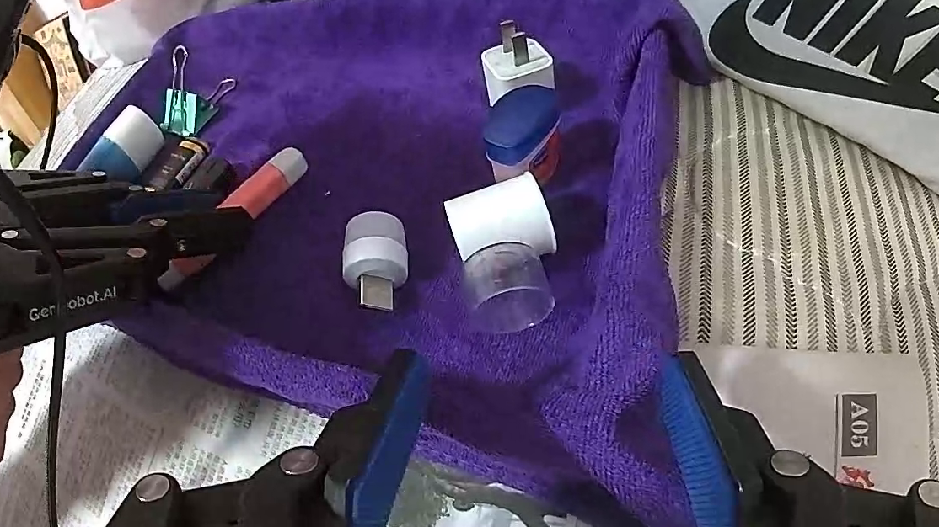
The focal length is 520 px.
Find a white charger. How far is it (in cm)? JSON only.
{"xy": [517, 70], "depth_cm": 20.8}
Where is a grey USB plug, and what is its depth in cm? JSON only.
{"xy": [373, 254], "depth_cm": 16.5}
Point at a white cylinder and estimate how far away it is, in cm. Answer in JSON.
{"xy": [503, 215], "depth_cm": 16.2}
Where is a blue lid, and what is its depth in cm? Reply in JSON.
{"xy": [522, 141], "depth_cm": 17.5}
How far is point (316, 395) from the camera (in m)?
0.126
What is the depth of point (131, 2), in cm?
27.6
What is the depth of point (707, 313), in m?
0.170
